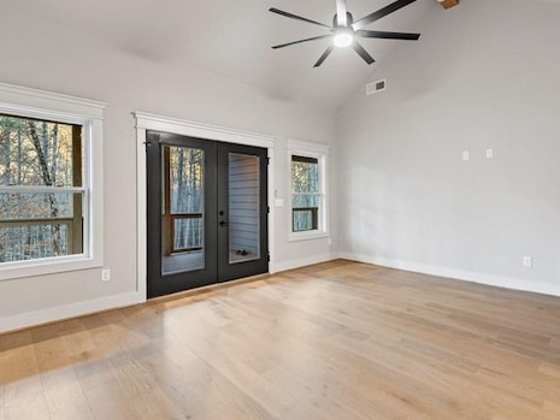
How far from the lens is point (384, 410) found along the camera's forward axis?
6.22ft

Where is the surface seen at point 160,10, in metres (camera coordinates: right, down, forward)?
(-1.37, -2.33, 3.65)

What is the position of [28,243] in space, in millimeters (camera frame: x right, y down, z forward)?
(-2655, 348, 3523)

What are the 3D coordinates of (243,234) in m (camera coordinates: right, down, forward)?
(-0.58, 0.39, 5.34)

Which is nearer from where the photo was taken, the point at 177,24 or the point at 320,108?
the point at 177,24

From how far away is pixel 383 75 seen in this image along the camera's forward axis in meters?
5.72

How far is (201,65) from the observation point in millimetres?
4492

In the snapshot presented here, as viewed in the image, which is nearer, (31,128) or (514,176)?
(31,128)

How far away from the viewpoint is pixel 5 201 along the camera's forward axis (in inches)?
134

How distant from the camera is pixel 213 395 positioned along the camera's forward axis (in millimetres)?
2120

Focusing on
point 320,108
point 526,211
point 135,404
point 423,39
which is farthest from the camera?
point 320,108

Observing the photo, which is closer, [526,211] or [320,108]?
[526,211]

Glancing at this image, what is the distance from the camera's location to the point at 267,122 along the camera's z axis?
5.40 metres

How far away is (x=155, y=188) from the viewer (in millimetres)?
4194

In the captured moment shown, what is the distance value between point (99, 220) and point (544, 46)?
20.1ft

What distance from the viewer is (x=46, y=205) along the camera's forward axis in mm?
3625

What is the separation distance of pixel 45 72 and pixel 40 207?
144cm

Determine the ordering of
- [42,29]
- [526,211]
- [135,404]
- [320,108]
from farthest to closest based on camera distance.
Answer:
[320,108] > [526,211] > [42,29] > [135,404]

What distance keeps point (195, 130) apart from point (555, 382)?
4570 mm

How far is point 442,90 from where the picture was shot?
194 inches

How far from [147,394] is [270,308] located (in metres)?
1.75

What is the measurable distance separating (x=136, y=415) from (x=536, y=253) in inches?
195

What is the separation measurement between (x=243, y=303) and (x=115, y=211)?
192 cm
